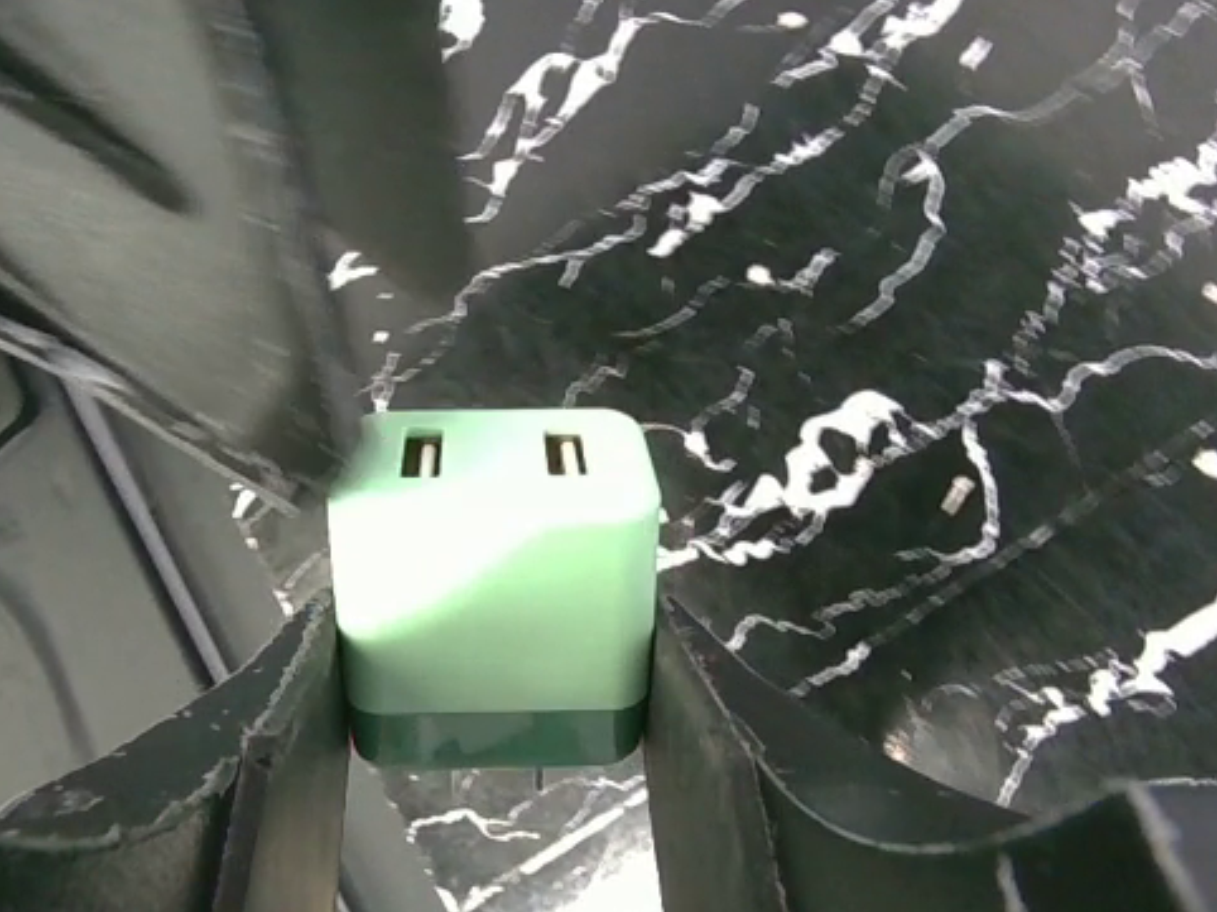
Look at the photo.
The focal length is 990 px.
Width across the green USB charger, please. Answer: 3.9 cm
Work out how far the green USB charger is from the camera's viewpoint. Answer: 11.5 cm
